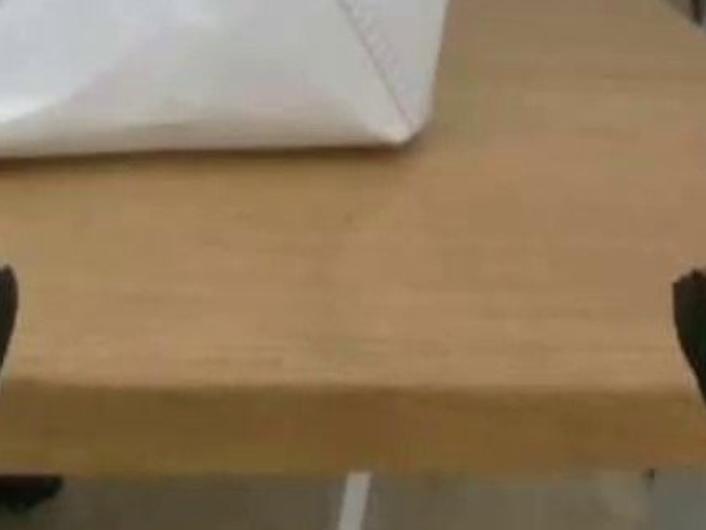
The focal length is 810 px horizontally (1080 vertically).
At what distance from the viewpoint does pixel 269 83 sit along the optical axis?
26.6 centimetres

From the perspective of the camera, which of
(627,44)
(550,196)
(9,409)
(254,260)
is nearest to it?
(9,409)

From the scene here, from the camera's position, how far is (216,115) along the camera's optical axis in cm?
26.2

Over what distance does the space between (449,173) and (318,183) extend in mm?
52

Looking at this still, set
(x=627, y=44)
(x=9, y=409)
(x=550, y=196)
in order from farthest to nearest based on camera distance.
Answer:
(x=627, y=44)
(x=550, y=196)
(x=9, y=409)

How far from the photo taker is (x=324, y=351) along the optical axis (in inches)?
8.34

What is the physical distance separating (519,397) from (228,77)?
0.118 meters

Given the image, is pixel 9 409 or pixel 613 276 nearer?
pixel 9 409

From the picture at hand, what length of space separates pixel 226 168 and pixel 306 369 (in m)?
0.088

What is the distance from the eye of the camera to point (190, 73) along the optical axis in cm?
25.3

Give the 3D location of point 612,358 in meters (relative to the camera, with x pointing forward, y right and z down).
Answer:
(0.233, 0.072, 0.020)

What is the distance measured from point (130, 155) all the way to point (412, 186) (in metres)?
0.098

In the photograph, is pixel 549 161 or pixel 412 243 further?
pixel 549 161

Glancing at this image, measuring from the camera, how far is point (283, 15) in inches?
10.24

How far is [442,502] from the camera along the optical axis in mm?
1376

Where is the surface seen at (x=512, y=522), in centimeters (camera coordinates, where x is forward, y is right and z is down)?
(138.4, 26.7, 32.7)

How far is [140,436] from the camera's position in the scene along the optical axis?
0.196 m

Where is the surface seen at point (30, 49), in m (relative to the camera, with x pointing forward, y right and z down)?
(0.234, -0.096, -0.048)

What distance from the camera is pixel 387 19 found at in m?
0.279

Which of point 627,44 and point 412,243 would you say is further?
point 627,44

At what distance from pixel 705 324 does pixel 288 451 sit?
112 millimetres

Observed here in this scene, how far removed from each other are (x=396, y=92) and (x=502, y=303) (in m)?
0.076

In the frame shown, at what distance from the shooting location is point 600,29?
18.72 inches
